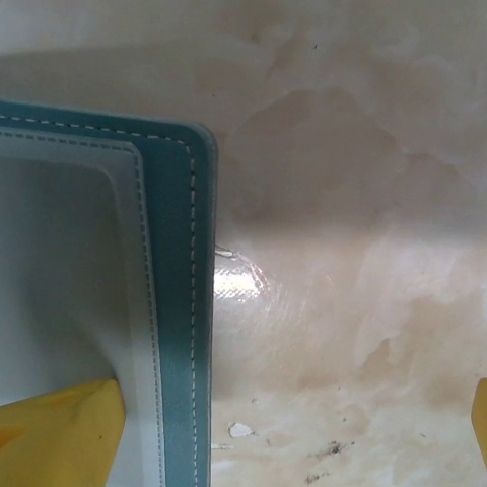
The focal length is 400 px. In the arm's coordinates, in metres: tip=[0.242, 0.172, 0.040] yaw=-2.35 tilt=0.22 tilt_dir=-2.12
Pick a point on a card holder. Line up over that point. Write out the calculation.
Card holder: at (94, 205)
Where the gripper would land: (274, 318)
Gap right in the image ≈ -0.043 m
Gap up in the image ≈ 0.042 m
Image right, in the arm's axes = (cos(yaw), sin(yaw)) = (cos(-2.35), sin(-2.35)) = (-0.703, -0.711)
Image up, in the arm's axes = (-sin(yaw), cos(yaw)) = (0.711, -0.703)
Move = gap right × image right + gap up × image up = -0.043 × (-0.703, -0.711) + 0.042 × (0.711, -0.703) = (0.060, 0.001) m
New position = tip + move = (0.242, 0.172) + (0.060, 0.001) = (0.302, 0.173) m
Distance to move = √(0.060² + 0.001²) = 0.060 m
Lined up already (within 0.02 m)? 0.060 ≥ 0.02, so no
